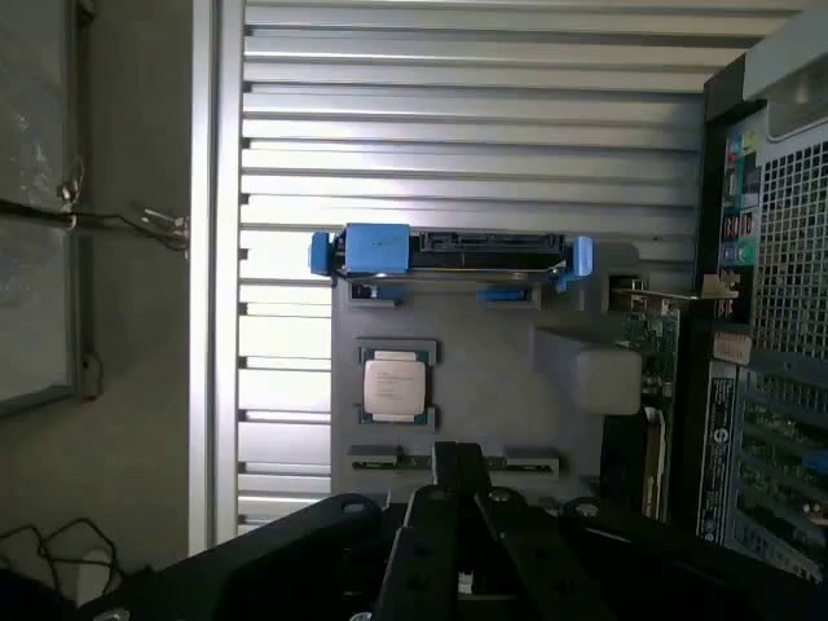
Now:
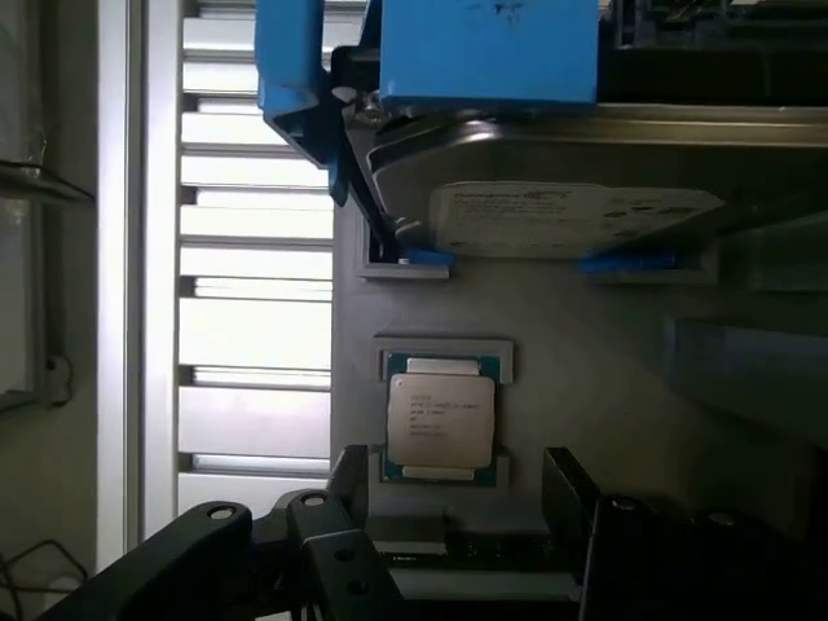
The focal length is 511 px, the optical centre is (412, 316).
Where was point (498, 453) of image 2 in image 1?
[428, 406]
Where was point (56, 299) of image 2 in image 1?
[89, 306]
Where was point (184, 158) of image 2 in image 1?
[242, 232]
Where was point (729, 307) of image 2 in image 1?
[564, 320]
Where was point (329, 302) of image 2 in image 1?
[330, 318]
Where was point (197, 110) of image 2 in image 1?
[248, 202]
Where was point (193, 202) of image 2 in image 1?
[246, 257]
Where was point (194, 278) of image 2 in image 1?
[246, 303]
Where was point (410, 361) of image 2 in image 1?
[377, 353]
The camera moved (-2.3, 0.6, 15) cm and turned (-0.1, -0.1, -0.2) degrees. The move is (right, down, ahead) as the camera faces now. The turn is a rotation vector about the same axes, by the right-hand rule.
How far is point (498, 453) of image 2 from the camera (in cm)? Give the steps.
Same point in image 1: (428, 406)
Lens distortion: small
Corrected for the turn = (428, 406) rotated by (0.1, 0.1, 0.2) degrees = (429, 405)
Shift in x = 429 − 498 = -69 px
Pixels from centre = 429 − 412 = 17 px
Depth = (focal length × move right − pixels from centre × move ahead) ÷ shift = (511 × (-2.3) − 17 × 15) ÷ (-69) = (-1175.3 − 255) ÷ (-69) = -1430.3 ÷ (-69) = 20.7 cm
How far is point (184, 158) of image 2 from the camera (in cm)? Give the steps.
Same point in image 1: (242, 232)
Lens distortion: small
Corrected for the turn = (242, 232) rotated by (0.1, 0.1, 0.2) degrees = (243, 231)
Shift in y = 231 − 158 = 73 px
Pixels from centre = 231 − 316 = -85 px
Depth = (focal length × move down − pixels from centre × move ahead) ÷ shift = (511 × 0.6 − (-85) × 15) ÷ 73 = (306.6 − (-1275)) ÷ 73 = 1581.6 ÷ 73 = 21.7 cm
